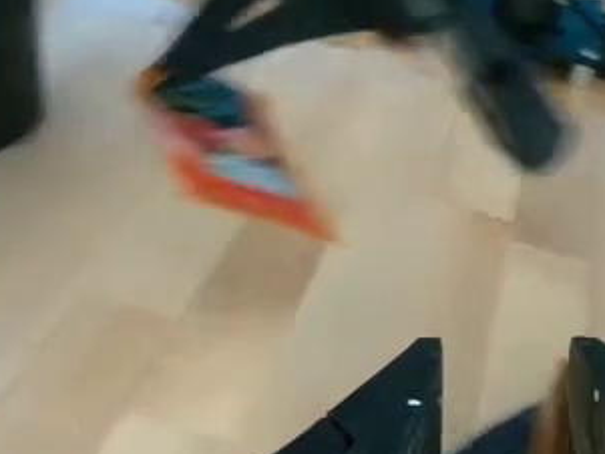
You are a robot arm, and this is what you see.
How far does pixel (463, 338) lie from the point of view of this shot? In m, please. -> 0.303 m
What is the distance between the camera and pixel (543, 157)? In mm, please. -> 196 mm
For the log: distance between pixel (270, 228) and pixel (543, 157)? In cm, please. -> 18.3 cm
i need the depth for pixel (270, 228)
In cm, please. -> 35.3 cm
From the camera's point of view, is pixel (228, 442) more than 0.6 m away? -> no
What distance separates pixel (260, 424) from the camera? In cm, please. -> 27.2 cm
